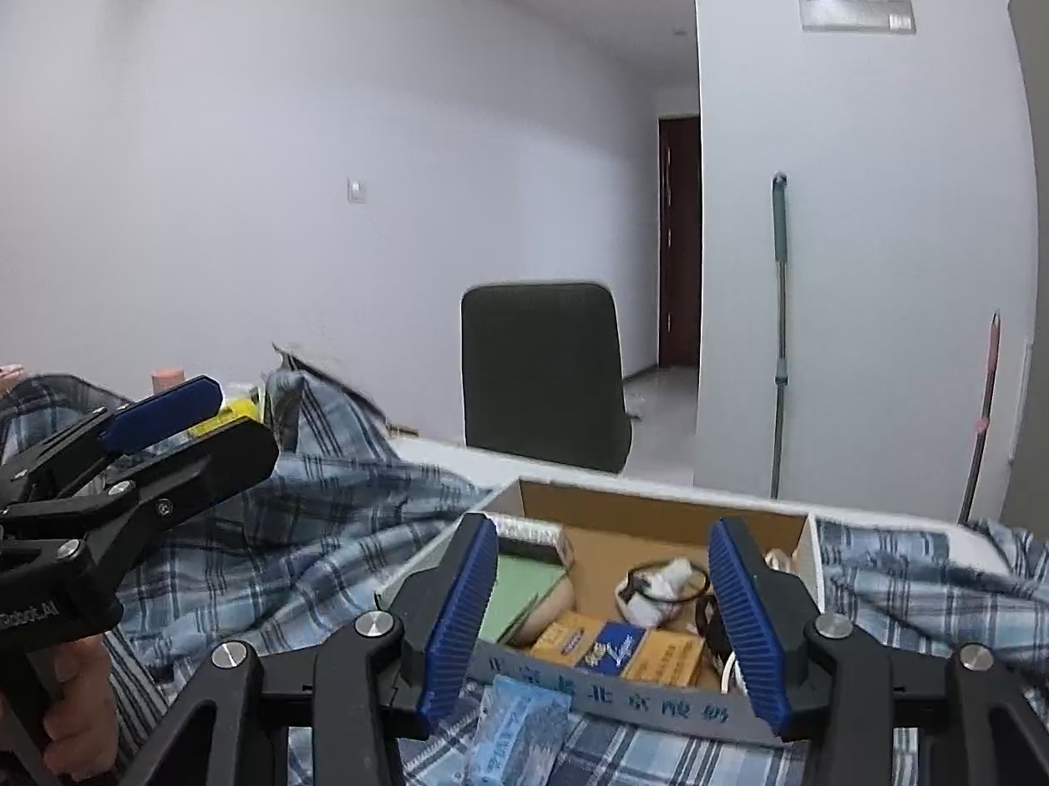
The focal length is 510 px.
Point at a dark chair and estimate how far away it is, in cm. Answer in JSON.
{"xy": [546, 375], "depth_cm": 116.9}
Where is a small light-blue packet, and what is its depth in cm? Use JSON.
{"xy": [509, 755], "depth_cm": 16.6}
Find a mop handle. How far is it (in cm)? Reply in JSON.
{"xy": [780, 329], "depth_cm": 132.2}
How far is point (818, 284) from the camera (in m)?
1.26
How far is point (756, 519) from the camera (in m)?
0.36
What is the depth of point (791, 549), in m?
0.36
